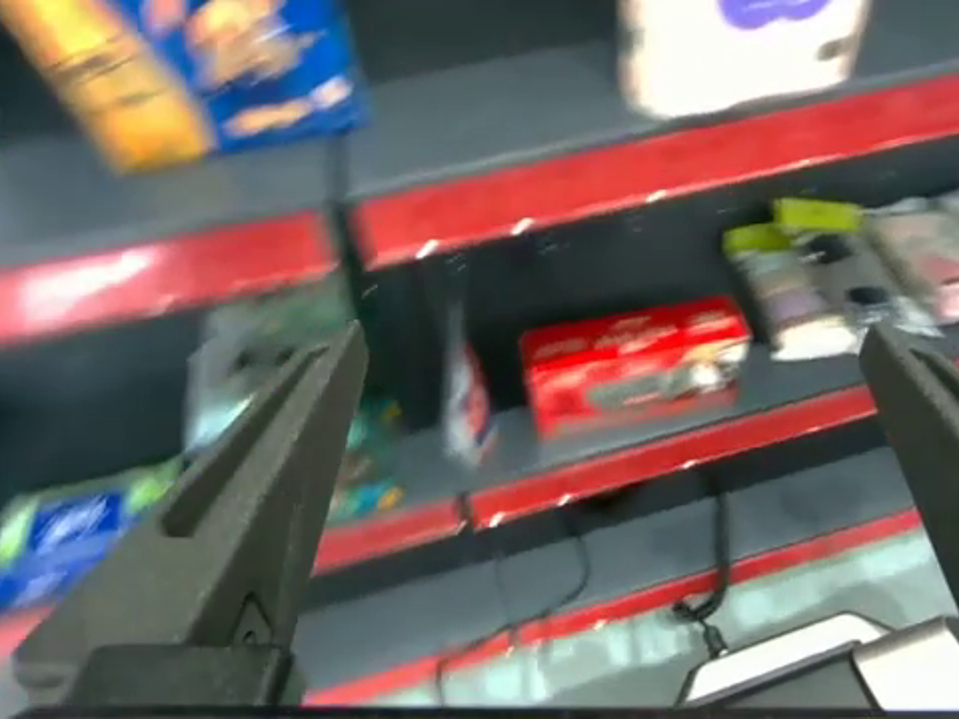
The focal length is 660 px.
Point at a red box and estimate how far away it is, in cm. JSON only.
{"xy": [638, 366], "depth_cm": 69.8}
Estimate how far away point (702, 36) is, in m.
0.41
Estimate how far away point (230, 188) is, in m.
0.42
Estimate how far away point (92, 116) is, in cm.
40.5
